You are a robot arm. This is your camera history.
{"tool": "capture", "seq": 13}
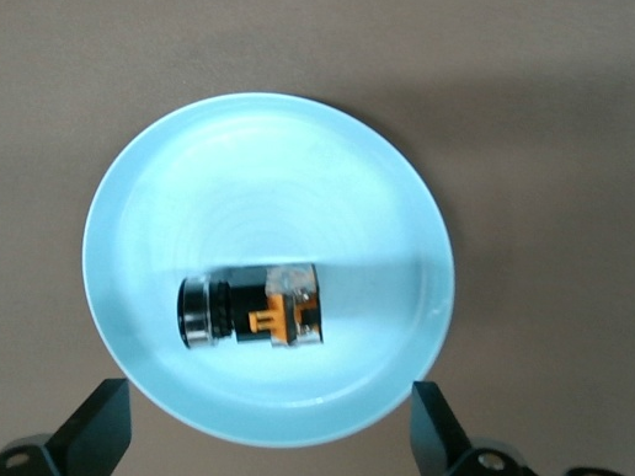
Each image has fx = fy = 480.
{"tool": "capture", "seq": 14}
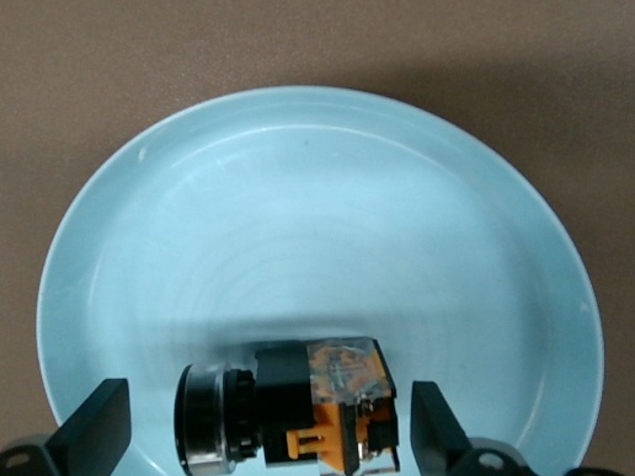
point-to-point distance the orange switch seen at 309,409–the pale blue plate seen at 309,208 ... 6.2 centimeters
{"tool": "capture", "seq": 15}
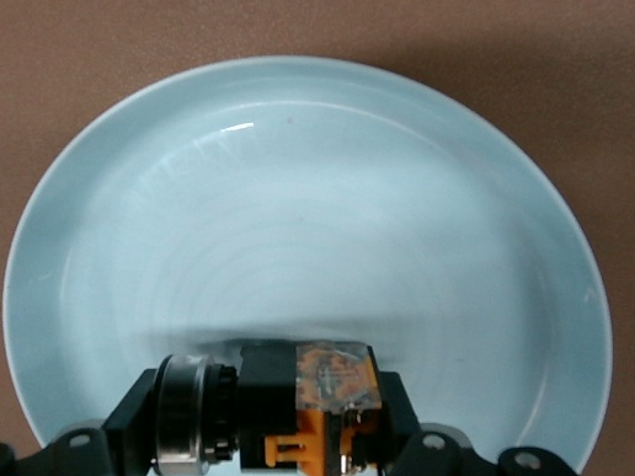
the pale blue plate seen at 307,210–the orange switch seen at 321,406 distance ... 5.6 centimeters
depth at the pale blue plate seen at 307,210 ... 14.5 centimeters
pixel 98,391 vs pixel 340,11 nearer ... Pixel 340,11
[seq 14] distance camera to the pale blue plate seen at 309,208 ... 15.7 centimeters
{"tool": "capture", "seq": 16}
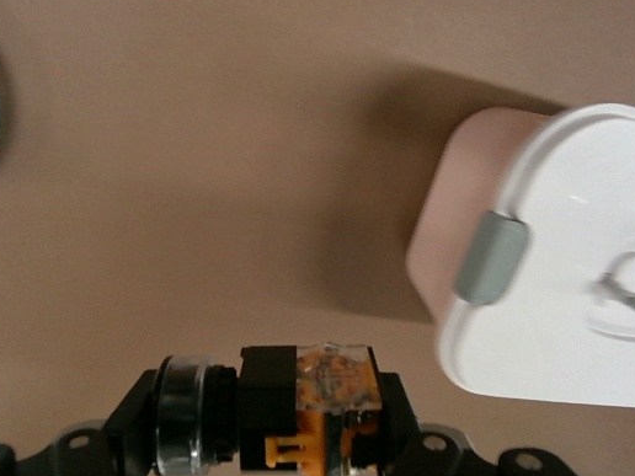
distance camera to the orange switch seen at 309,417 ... 12.8 centimeters
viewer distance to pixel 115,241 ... 42.3 centimeters
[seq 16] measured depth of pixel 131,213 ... 41.6 centimeters
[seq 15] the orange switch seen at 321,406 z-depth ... 12.5 centimeters
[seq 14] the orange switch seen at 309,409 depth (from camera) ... 14.0 centimeters
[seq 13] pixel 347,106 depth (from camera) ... 22.6 centimeters
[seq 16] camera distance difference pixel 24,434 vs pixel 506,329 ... 12.9 centimeters
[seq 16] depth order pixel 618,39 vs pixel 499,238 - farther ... Pixel 618,39
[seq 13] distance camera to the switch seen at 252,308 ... 21.7 centimeters
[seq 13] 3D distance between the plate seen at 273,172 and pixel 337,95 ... 4.8 centimeters
